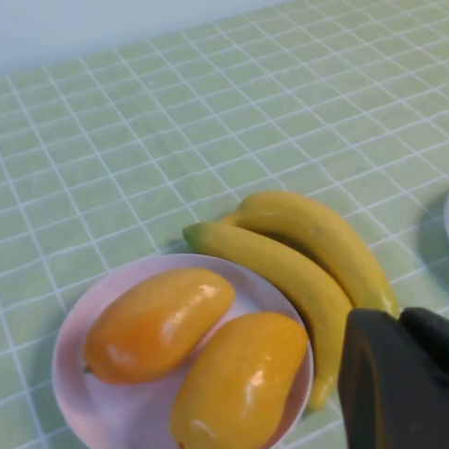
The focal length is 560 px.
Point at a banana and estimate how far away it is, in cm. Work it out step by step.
Pixel: (299, 220)
Edge pixels: (247, 196), (392, 289)
Apparent size = sqrt((392 - 247)**2 + (289 - 196)**2) = 172 px
True size ~ 13.9 cm
Depth = focal length * true size / apparent size = 560 * 13.9 / 172 = 45.3 cm
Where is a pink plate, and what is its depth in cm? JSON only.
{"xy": [110, 416], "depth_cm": 38.4}
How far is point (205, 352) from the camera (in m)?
0.362
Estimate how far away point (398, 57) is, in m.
0.638
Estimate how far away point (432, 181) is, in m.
0.506
